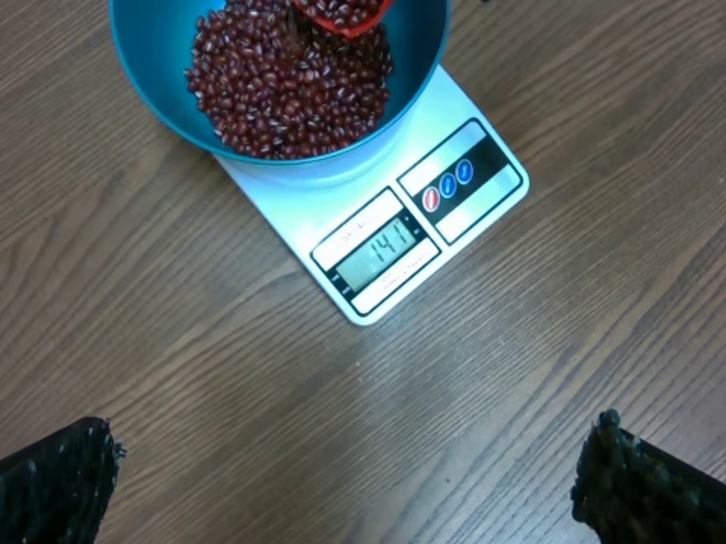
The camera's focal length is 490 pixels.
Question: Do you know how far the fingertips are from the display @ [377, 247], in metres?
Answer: around 0.226 m

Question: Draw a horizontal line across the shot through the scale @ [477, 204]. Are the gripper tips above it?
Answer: no

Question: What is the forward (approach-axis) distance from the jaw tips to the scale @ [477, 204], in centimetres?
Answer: around 23.8 cm

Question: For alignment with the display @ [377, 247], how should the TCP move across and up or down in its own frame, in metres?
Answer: 0.014 m right, then 0.051 m down

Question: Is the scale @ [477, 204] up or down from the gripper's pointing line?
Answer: down

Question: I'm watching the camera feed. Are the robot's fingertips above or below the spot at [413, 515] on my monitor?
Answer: above

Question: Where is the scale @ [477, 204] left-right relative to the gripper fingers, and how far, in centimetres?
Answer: 7.9 cm right

